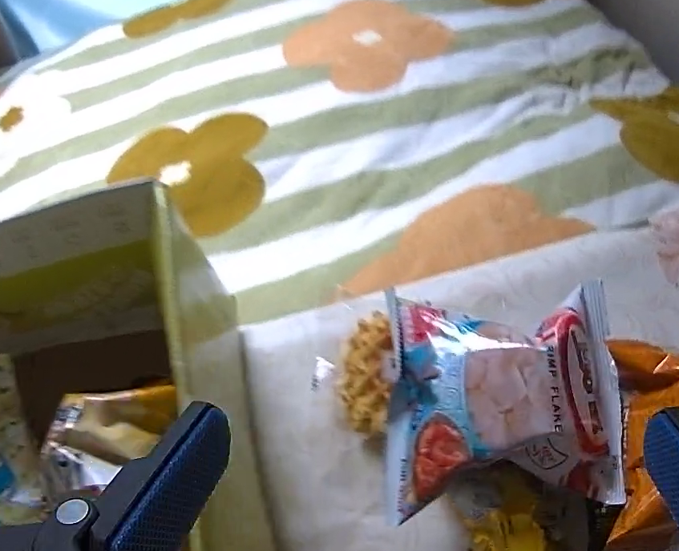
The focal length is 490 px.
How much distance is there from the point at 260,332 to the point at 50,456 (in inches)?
6.54

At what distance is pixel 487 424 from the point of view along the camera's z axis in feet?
0.628

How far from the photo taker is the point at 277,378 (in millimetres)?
311

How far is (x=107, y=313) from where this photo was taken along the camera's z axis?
0.320 metres

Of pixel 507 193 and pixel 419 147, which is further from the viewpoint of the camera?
pixel 419 147

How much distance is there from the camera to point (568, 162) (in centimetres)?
55.0

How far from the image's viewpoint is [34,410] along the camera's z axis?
1.016 ft

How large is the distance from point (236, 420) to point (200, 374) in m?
0.057

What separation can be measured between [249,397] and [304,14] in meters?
0.805

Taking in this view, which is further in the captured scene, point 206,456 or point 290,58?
point 290,58

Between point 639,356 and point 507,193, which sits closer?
point 639,356

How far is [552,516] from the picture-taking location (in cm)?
20.5

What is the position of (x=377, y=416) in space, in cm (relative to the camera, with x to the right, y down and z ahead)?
(2.0, 7.9, 27.0)

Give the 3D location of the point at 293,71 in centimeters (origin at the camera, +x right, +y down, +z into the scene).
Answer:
(-8.7, -34.0, 78.1)

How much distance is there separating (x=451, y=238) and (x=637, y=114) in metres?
0.363

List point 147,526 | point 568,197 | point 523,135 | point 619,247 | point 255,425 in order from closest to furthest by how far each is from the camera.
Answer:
point 147,526 → point 255,425 → point 619,247 → point 568,197 → point 523,135

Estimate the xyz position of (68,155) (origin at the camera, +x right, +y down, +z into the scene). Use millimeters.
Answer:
(-489, -202, 760)

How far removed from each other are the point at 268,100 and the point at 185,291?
603mm

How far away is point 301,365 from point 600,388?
18.3 centimetres

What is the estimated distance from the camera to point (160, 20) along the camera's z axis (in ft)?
3.046

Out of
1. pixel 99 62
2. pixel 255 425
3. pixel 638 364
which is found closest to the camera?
pixel 638 364

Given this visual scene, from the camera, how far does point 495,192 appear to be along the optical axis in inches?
21.44

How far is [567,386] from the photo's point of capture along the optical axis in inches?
7.53
